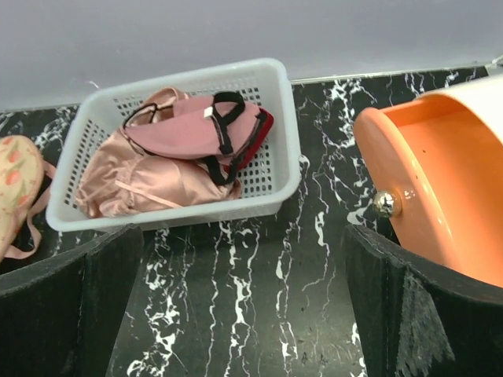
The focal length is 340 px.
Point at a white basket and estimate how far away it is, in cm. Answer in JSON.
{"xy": [255, 78], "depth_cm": 55.0}
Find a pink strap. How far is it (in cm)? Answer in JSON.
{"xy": [15, 253], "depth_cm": 52.6}
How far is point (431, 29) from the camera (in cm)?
56.0
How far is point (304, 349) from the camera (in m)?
0.41
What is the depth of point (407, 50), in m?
0.60
